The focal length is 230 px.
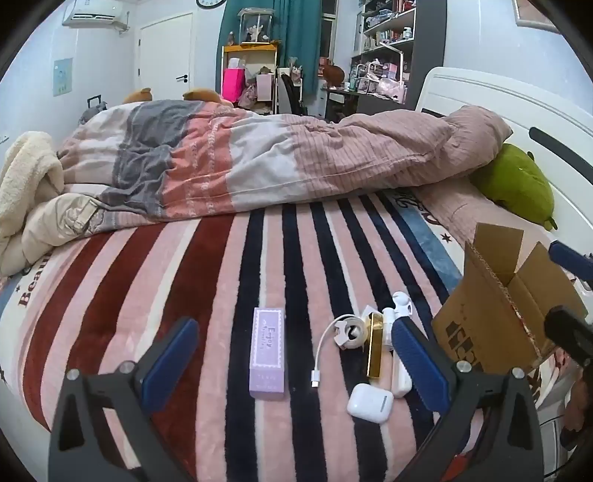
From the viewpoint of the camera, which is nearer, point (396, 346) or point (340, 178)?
point (396, 346)

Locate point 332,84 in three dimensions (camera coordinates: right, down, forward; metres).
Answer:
(0.352, -1.563, 1.869)

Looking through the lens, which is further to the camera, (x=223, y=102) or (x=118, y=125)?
(x=223, y=102)

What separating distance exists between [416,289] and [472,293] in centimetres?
15.1

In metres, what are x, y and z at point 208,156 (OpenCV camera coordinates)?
(-0.191, -0.186, 0.449)

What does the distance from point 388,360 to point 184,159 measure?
1.742ft

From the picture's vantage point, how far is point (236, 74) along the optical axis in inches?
73.70

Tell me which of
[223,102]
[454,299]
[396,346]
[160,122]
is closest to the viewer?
[396,346]

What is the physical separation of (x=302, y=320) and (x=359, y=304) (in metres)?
0.090

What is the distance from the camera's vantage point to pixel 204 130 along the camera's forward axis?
1.687ft

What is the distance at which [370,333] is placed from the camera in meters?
0.257

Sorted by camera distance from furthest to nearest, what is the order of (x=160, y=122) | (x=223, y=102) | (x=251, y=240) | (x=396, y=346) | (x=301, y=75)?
(x=301, y=75) > (x=223, y=102) > (x=160, y=122) > (x=251, y=240) > (x=396, y=346)

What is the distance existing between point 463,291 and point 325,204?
0.386 meters

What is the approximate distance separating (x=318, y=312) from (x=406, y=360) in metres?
0.225

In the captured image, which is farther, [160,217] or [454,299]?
[160,217]

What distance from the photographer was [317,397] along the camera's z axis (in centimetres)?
21.0

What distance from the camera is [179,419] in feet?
0.536

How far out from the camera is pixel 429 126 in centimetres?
43.4

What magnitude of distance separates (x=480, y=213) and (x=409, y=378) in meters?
0.485

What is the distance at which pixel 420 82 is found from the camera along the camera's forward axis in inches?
41.29

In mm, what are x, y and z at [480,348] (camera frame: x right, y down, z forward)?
(209, 117, 174)

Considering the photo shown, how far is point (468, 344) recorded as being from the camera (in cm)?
19.9

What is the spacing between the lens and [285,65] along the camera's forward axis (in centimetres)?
205.0
